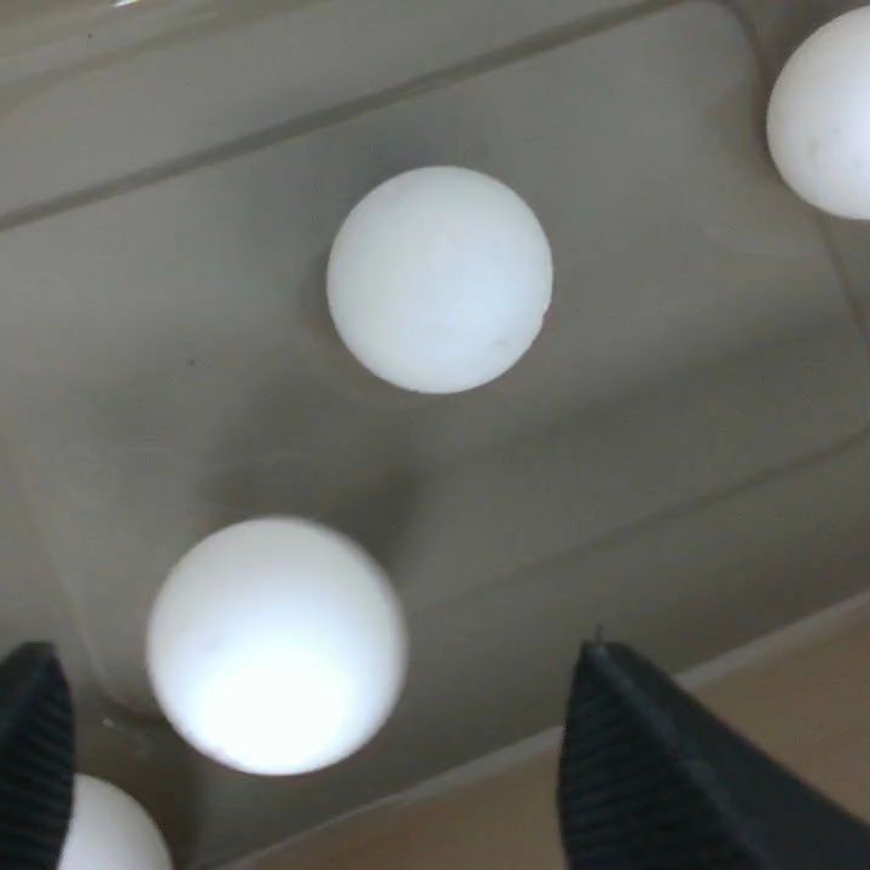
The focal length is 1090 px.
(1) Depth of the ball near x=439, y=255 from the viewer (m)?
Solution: 0.180
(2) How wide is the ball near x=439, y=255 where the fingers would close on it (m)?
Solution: 0.039
